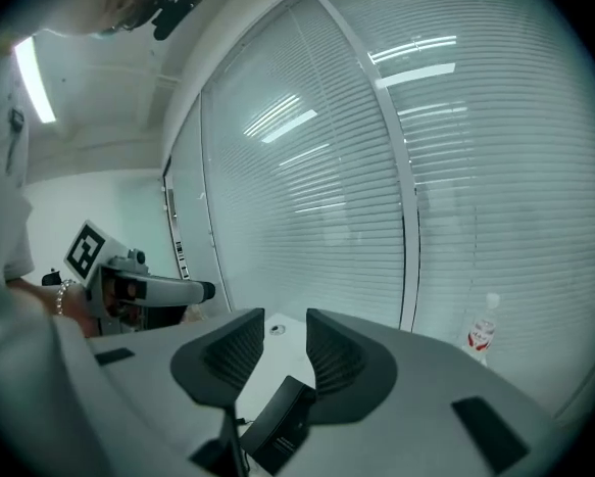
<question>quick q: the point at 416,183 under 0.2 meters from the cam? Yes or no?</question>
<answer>No.</answer>
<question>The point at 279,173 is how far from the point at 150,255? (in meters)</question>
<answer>2.87</answer>
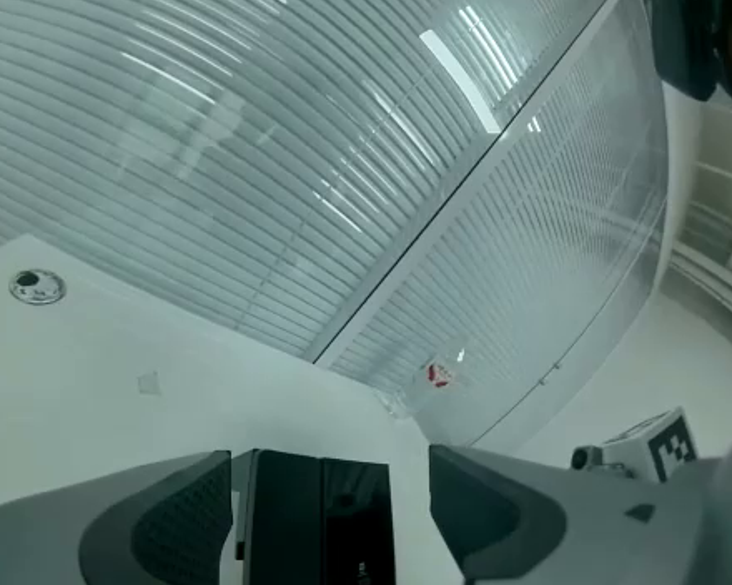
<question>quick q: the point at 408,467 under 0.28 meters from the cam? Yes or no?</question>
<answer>No.</answer>
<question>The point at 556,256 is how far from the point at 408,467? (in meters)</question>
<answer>0.71</answer>
